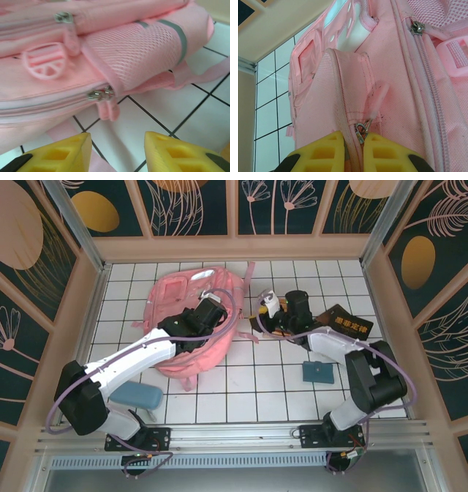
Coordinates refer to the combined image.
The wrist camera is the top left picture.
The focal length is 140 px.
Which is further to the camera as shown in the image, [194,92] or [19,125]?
[194,92]

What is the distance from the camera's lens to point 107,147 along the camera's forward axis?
219 mm

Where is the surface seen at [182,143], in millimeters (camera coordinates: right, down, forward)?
(35, 29, 72)

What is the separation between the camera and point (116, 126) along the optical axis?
9.28 inches

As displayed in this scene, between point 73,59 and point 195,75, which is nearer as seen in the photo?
point 73,59

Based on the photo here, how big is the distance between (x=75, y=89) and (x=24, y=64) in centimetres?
4.8

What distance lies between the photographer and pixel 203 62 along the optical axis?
281 mm

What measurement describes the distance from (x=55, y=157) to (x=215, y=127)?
0.227 m

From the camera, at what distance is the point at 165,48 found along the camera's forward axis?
138mm

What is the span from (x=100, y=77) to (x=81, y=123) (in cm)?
15.0

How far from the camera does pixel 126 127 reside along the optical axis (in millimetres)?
232

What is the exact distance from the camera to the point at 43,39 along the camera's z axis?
0.412 ft

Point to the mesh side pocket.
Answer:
[136, 53]

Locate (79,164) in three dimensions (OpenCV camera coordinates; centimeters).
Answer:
(-1.7, 3.7, 6.7)

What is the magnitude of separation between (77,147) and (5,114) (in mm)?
87

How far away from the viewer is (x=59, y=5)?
145 millimetres

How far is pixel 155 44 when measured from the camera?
0.134m

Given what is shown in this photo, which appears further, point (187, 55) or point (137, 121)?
point (137, 121)
